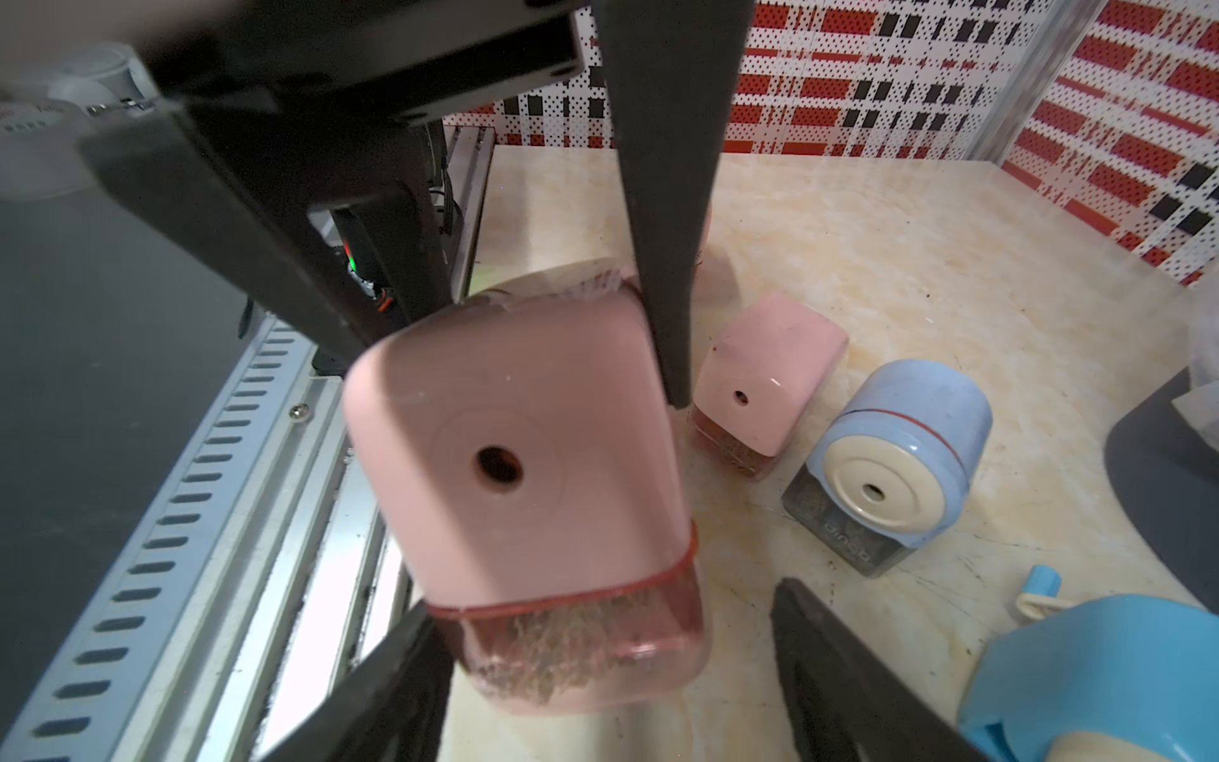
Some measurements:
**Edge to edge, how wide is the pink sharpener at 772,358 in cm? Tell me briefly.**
Best guess: 5.2cm.

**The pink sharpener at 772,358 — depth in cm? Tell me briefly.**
It's about 21.2cm away.

